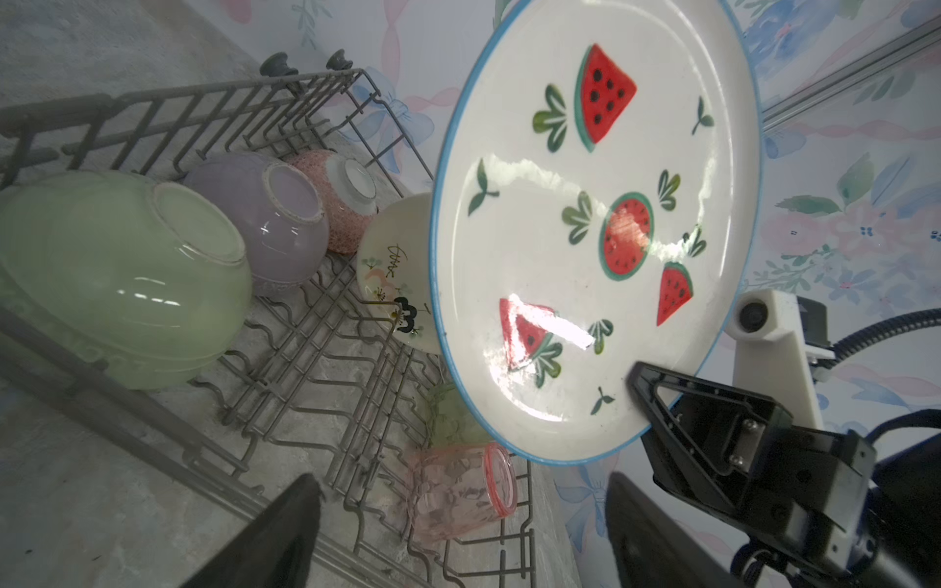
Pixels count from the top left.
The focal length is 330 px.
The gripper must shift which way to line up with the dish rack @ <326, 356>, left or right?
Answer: Should be left.
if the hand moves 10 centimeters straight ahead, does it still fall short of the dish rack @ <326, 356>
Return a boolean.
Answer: true
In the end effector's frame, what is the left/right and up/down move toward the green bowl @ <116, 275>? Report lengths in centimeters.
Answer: The sideways and vertical offset from the gripper's axis to the green bowl @ <116, 275> is 14.8 centimeters to the left and 3.4 centimeters up.
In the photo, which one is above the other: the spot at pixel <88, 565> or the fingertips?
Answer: In the photo, the fingertips are above the spot at pixel <88, 565>.
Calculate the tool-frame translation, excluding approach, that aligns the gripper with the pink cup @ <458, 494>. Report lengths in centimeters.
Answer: The in-plane displacement from the gripper axis to the pink cup @ <458, 494> amounts to 0.1 centimeters to the left and 20.8 centimeters down.
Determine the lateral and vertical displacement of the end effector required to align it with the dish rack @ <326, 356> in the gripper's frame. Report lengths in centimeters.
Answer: In gripper coordinates, pointing the fingers straight at the dish rack @ <326, 356> calls for a shift of 12.9 centimeters to the left and 10.1 centimeters down.
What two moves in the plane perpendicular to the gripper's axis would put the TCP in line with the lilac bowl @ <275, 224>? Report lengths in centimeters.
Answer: Move the gripper 13.4 centimeters to the left and 2.7 centimeters up.
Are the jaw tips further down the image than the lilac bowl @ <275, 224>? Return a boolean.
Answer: True.
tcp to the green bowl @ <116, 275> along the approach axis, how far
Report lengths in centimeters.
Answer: Looks like 7.3 centimeters.
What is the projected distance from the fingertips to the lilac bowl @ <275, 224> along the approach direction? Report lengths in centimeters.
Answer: The lilac bowl @ <275, 224> is 17.9 centimeters ahead.
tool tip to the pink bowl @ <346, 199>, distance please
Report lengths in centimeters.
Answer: I'd put it at 32.3 centimeters.
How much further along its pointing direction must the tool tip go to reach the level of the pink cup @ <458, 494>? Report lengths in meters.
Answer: Roughly 0.144 meters ahead of the tips.
